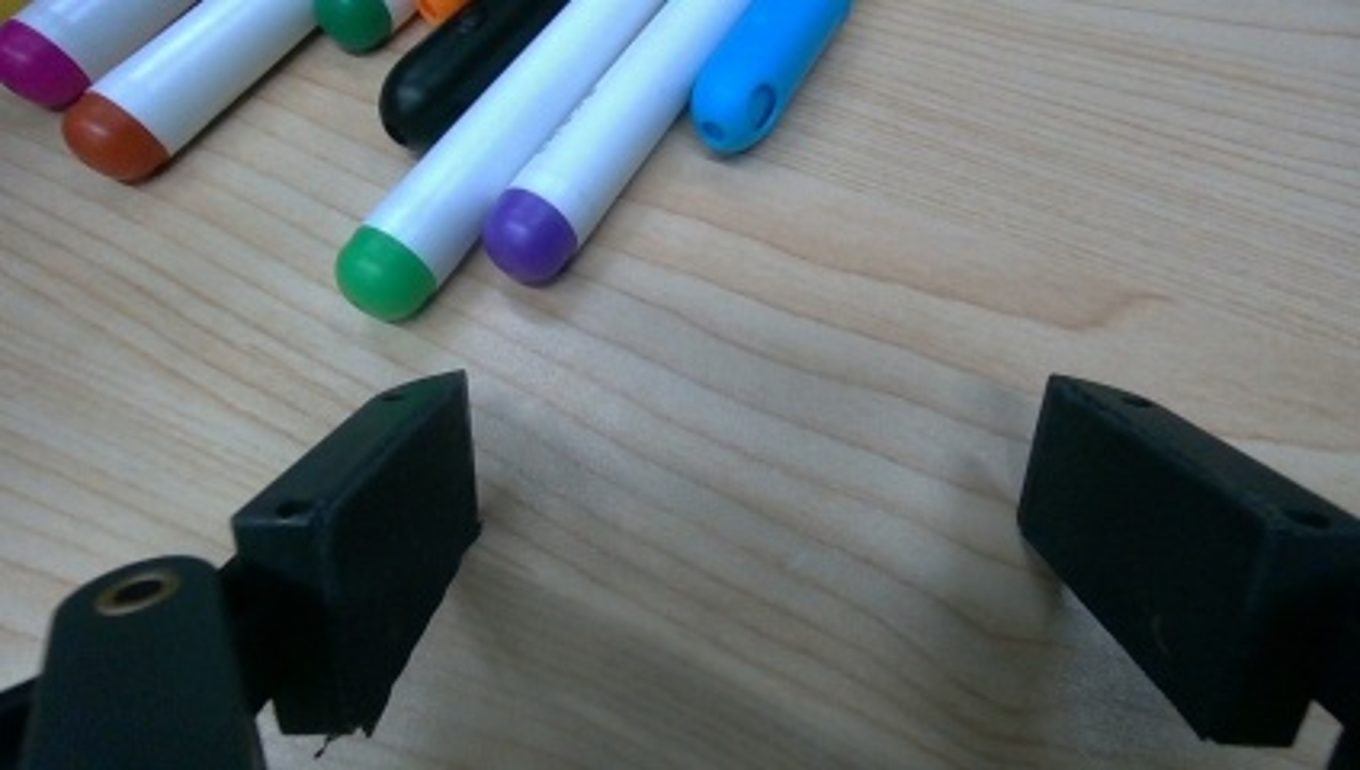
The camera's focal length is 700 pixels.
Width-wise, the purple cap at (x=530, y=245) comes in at 1.4 cm.
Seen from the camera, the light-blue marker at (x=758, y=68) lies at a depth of 12.5 cm.
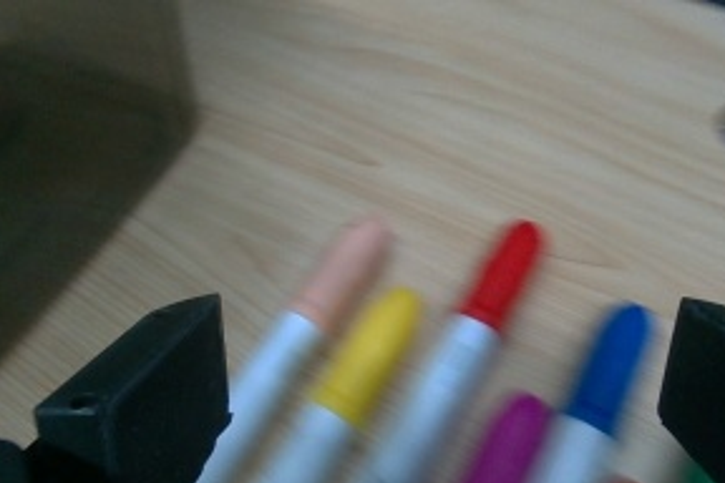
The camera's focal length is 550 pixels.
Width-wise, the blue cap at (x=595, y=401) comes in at 1.3 cm.
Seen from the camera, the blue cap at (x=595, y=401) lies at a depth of 15.3 cm.
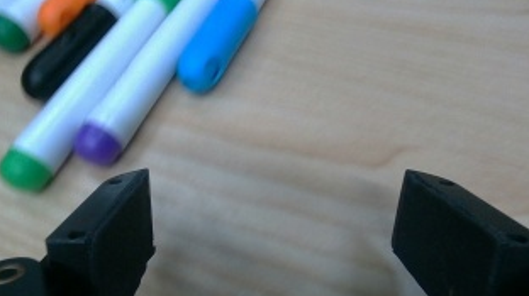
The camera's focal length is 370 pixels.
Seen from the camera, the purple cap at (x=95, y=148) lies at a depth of 11.8 cm.
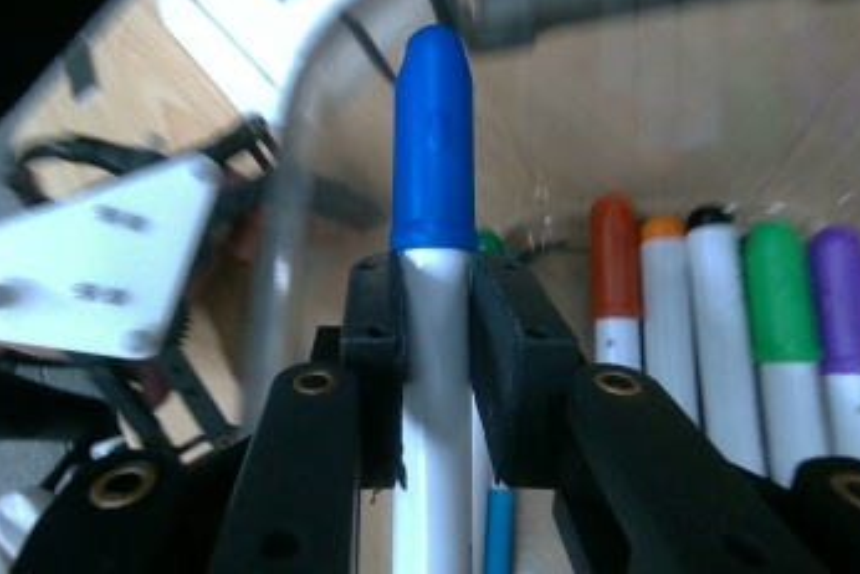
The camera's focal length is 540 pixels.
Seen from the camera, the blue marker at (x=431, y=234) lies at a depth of 9.9 cm.
